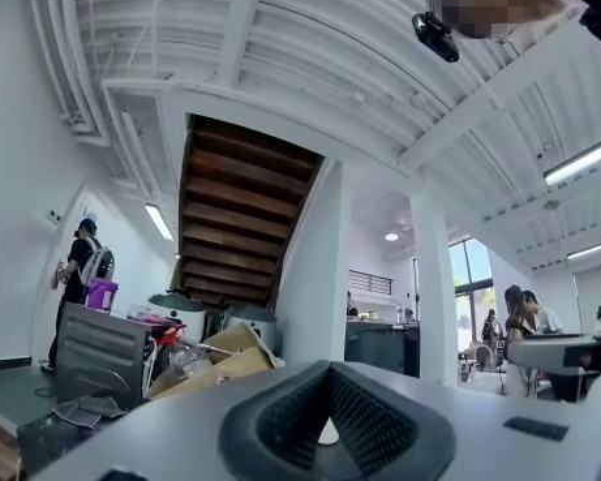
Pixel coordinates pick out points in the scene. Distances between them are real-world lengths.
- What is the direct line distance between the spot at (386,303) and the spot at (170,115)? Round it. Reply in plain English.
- Around 6.7 meters, point to point.
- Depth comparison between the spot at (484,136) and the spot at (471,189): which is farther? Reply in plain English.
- The spot at (471,189), by depth.
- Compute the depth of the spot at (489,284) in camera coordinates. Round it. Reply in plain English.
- Roughly 4.4 meters.
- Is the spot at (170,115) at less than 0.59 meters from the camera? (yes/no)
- No.
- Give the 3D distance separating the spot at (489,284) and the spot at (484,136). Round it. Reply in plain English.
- Roughly 5.8 meters.
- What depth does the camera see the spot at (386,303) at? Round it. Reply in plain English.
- About 5.8 meters.
